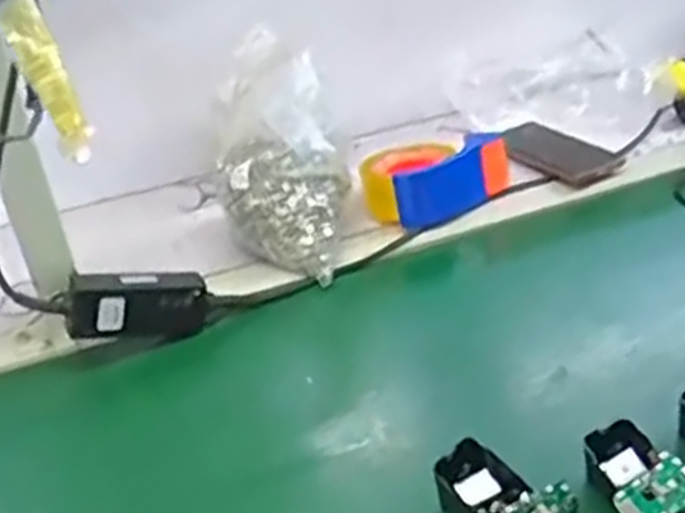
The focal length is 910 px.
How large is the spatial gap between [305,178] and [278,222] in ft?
0.196

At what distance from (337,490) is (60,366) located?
0.327 meters

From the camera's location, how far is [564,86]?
1.132 metres

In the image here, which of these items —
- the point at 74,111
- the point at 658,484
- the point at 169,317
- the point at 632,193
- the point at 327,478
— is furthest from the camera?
the point at 632,193

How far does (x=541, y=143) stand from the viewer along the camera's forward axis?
111.3cm

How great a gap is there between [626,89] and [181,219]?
0.581m

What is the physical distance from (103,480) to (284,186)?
0.327 meters

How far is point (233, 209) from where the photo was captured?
2.894 feet

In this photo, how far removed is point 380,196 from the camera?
0.949m

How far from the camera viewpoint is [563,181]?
3.246 ft

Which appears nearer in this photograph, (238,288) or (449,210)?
(238,288)

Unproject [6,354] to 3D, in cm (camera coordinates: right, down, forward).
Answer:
(-29.6, 8.7, 83.4)

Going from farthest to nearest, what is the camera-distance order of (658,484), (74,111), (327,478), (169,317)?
(169,317) > (327,478) > (658,484) > (74,111)

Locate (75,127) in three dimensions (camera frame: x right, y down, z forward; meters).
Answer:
(-0.108, -0.053, 0.381)

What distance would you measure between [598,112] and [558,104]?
51mm

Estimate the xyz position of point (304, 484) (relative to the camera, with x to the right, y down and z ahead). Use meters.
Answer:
(-0.028, 0.170, 0.685)

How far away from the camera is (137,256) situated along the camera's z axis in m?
0.977

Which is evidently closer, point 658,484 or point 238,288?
point 658,484

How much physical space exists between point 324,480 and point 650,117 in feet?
2.143

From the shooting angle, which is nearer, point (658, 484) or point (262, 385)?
point (658, 484)

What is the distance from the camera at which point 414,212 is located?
94.7 centimetres

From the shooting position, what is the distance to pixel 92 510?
0.686 m

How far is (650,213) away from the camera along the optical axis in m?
0.948
